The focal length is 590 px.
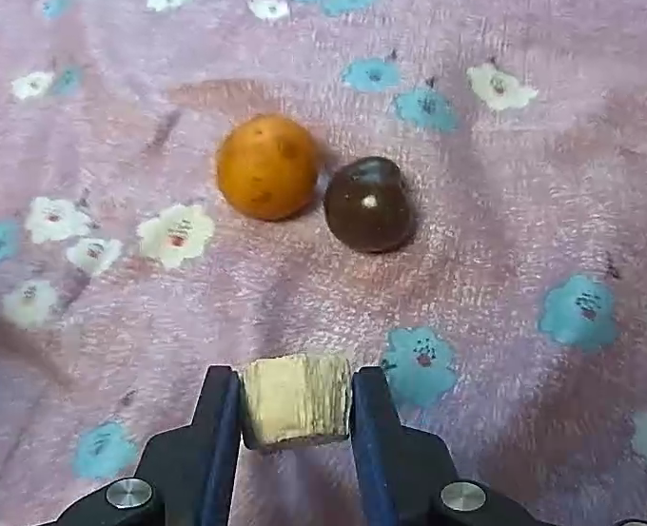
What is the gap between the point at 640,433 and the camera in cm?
13.1

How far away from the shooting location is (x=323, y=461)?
0.138 metres

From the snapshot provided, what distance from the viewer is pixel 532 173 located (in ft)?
0.589

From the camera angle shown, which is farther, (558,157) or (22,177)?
(22,177)

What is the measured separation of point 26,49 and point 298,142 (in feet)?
0.677

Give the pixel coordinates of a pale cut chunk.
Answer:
(295, 399)

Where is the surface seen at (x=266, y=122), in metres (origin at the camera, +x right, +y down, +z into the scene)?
(-0.017, -0.042, 0.171)

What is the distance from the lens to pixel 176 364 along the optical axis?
6.21 inches

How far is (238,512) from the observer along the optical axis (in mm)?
133

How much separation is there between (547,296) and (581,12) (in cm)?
15.7

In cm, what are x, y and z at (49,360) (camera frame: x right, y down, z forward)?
(-8.3, 3.1, 16.3)

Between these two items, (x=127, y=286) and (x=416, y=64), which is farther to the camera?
(x=416, y=64)

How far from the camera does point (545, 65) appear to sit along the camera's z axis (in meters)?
0.212

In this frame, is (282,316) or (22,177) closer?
(282,316)

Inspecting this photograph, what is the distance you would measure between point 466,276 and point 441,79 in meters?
0.085

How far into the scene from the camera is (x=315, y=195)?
184mm

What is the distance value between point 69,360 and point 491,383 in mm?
120

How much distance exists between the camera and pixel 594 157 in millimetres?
180
